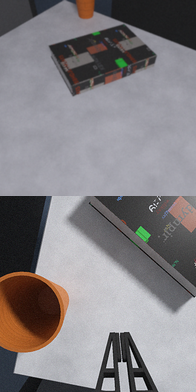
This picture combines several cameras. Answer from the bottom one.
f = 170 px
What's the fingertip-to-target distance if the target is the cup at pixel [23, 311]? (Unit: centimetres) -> It's 13.9 cm.
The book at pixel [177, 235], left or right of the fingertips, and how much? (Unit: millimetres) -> Around 89 mm right.
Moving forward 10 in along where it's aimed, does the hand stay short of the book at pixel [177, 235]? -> No.
